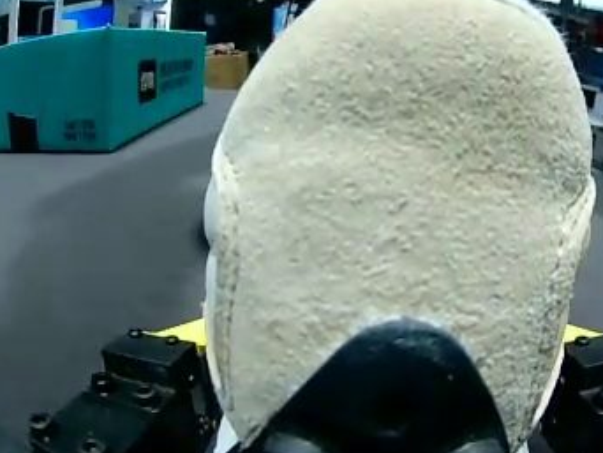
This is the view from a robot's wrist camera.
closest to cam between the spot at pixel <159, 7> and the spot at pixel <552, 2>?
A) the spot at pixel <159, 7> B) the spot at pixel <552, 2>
B) the spot at pixel <552, 2>
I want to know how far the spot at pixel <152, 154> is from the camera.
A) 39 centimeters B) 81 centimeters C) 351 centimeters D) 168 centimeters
A) 39 centimeters
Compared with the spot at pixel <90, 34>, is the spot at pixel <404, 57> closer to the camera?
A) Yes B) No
A) Yes
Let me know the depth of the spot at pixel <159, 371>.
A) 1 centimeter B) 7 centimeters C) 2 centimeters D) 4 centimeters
B) 7 centimeters
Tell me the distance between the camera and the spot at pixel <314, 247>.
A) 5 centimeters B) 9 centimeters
A) 5 centimeters
